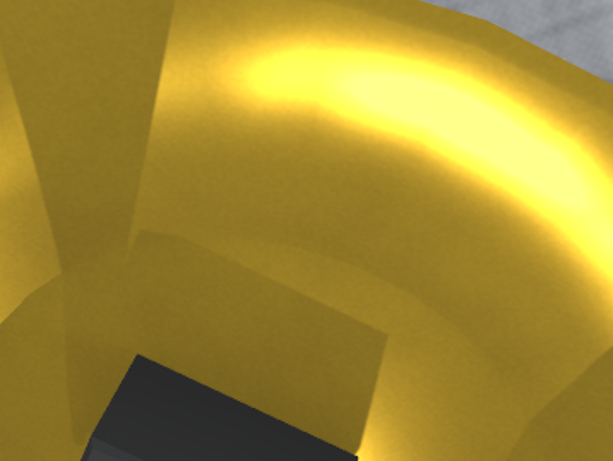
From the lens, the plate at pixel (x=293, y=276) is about 12.7 cm away.
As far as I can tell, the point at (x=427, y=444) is 13.7 cm from the camera.
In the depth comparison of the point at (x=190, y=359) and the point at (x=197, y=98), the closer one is the point at (x=197, y=98).
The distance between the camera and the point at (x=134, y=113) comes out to 10.9 cm.
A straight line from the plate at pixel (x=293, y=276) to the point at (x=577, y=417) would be 4.9 cm long.
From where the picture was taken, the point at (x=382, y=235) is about 11.9 cm away.
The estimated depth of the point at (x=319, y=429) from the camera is 13.8 cm.
